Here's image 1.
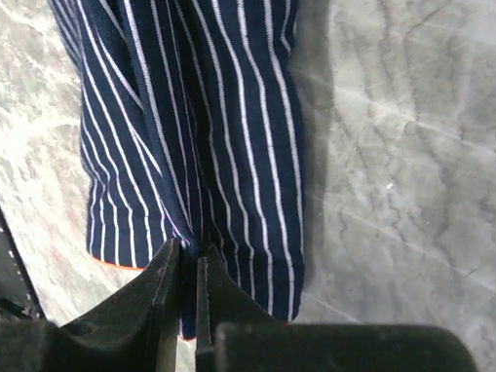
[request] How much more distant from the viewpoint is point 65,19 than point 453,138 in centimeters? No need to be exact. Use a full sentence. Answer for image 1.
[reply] From the camera, point 65,19 is more distant than point 453,138 by 4 centimetres.
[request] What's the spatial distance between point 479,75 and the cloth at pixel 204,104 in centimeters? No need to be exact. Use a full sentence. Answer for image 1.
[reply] Measured in 3D, the distance from point 479,75 to the cloth at pixel 204,104 is 7 centimetres.
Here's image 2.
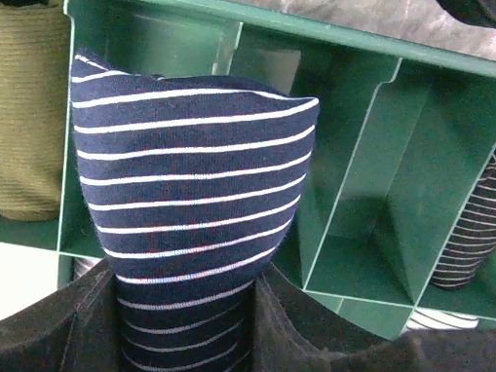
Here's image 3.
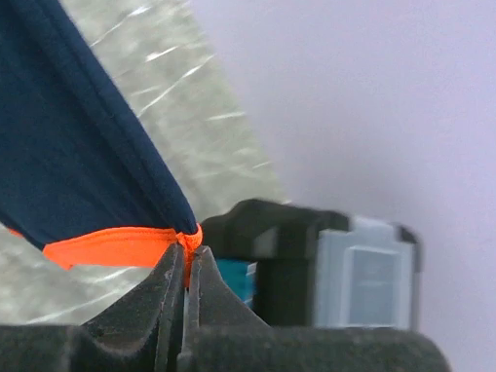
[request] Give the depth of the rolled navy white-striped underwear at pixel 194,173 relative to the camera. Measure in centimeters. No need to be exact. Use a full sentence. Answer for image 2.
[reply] The distance from the camera to the rolled navy white-striped underwear at pixel 194,173 is 9 centimetres.
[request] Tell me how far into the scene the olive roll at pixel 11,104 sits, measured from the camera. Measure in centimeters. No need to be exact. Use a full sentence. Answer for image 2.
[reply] The estimated depth of the olive roll at pixel 11,104 from the camera is 17 centimetres.
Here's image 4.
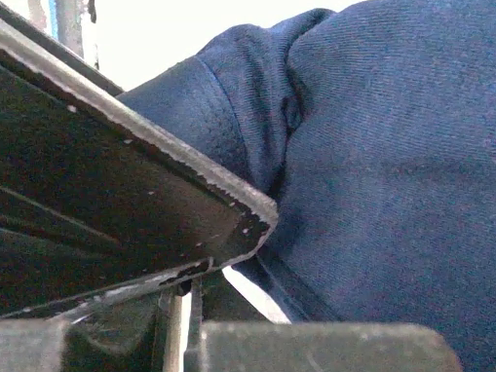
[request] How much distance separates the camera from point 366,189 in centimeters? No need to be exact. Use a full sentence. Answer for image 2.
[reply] Measured from the camera, point 366,189 is 26 centimetres away.
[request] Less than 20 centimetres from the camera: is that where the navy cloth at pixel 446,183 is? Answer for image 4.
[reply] Yes
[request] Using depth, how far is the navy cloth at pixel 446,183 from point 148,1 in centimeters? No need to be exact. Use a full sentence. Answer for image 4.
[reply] The distance separating the navy cloth at pixel 446,183 and point 148,1 is roughly 16 centimetres.
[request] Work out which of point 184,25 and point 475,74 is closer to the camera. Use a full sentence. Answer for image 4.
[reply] In the depth comparison of point 184,25 and point 475,74, the closer one is point 475,74.
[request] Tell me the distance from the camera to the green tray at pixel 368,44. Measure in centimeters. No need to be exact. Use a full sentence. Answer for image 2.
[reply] Measured from the camera, the green tray at pixel 368,44 is 15 centimetres away.
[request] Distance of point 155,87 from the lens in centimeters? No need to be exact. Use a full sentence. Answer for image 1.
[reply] Measured from the camera, point 155,87 is 12 centimetres away.
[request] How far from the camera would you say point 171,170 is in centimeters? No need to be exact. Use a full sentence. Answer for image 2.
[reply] Point 171,170 is at a depth of 9 centimetres.
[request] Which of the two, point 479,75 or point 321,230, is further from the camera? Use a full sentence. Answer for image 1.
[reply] Comparing point 479,75 with point 321,230, the object at greater depth is point 321,230.
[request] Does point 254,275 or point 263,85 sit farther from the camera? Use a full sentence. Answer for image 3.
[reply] Of the two, point 254,275 and point 263,85, the farther is point 263,85.
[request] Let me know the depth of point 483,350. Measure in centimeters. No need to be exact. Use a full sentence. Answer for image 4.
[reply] From where the picture was taken, point 483,350 is about 9 centimetres away.
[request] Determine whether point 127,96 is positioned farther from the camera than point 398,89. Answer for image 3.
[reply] Yes
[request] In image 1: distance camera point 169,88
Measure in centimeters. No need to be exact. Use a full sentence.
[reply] Point 169,88 sits 12 centimetres from the camera.
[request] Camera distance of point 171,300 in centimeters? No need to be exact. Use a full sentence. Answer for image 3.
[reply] Judging by eye, point 171,300 is 9 centimetres from the camera.
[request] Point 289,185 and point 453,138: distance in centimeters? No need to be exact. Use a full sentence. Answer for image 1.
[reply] The distance of point 289,185 from point 453,138 is about 5 centimetres.
